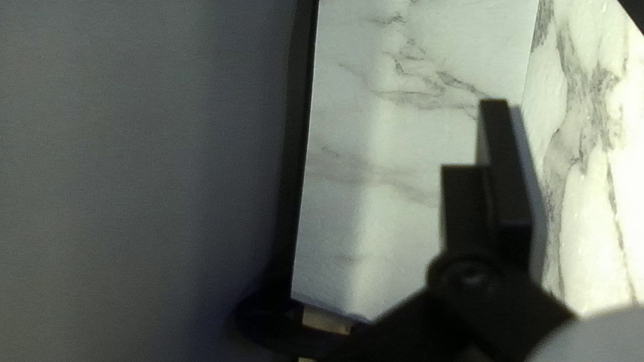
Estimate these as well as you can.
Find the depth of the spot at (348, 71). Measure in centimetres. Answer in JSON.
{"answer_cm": 54.3}
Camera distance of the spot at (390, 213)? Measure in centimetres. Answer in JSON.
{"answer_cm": 55.8}
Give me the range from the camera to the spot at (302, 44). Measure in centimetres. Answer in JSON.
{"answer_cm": 55.6}
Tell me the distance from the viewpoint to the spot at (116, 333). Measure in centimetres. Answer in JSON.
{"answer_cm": 49.7}
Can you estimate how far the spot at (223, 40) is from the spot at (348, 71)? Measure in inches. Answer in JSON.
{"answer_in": 3.6}
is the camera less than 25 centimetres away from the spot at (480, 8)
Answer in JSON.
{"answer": false}
